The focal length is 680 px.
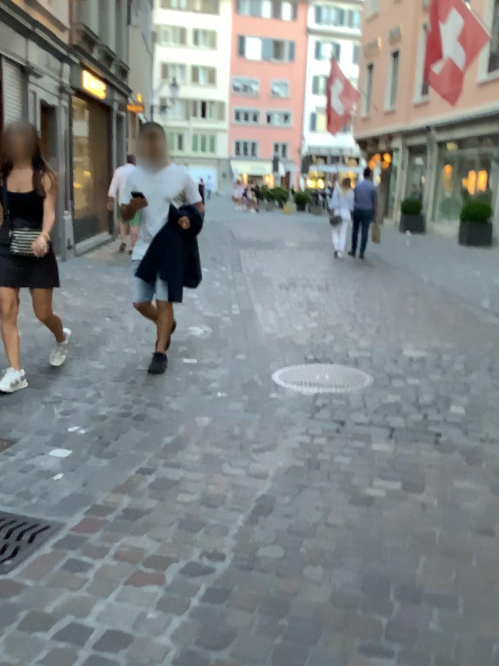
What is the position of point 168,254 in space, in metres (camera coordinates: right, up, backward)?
(-0.54, 0.52, -4.55)

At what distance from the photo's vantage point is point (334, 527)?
8.66 feet

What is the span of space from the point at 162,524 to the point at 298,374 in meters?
2.33

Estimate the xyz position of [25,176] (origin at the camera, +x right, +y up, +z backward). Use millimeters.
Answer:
(-1355, 945, -4146)

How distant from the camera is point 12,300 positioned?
4293 mm

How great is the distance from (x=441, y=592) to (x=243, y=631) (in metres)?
0.68

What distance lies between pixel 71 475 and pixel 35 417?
2.69 ft

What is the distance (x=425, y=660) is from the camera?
191 cm

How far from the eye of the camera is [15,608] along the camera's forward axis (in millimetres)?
2086

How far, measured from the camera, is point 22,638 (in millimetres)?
1950

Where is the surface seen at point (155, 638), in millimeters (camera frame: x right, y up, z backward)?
(-269, -874, -1967)

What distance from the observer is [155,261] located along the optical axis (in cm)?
461

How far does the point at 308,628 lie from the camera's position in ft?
6.65

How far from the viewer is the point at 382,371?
499 cm

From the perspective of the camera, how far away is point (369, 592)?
222 cm

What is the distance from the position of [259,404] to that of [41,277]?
5.26 feet

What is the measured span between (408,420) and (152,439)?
1.50 metres

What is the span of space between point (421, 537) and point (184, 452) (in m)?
1.26
